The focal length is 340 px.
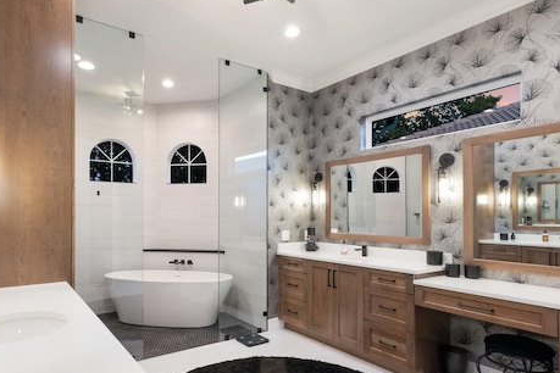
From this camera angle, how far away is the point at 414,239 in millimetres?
3554

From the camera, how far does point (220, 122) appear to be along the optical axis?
4080 millimetres

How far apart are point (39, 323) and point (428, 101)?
3616 mm

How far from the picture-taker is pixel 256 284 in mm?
4008

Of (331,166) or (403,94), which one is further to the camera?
(331,166)

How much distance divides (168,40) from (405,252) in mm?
3198

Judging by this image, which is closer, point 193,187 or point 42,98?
point 42,98

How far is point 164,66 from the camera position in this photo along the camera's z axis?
4.01 meters

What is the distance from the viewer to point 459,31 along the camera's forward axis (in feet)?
10.8

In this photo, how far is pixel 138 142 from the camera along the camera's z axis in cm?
334

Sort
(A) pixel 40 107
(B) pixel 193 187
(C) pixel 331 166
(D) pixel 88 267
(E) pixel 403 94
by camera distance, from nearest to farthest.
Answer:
(A) pixel 40 107
(D) pixel 88 267
(E) pixel 403 94
(C) pixel 331 166
(B) pixel 193 187

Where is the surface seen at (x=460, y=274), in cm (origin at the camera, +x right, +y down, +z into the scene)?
(151, 76, 309)

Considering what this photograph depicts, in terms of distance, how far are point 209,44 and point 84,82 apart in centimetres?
129

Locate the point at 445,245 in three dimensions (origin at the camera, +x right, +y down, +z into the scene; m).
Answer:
(1.49, 0.55, 3.32)

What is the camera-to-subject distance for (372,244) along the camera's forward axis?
154 inches

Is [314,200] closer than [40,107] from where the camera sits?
No

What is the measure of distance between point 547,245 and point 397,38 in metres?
2.21

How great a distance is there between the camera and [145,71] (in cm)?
412

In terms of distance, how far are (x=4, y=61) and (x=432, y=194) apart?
3552mm

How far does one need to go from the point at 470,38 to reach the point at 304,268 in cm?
267

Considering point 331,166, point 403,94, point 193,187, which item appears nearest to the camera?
point 403,94

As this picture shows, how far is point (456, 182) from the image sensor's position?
3.28m

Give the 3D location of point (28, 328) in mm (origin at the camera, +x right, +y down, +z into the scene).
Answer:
(-1167, 659, 1423)
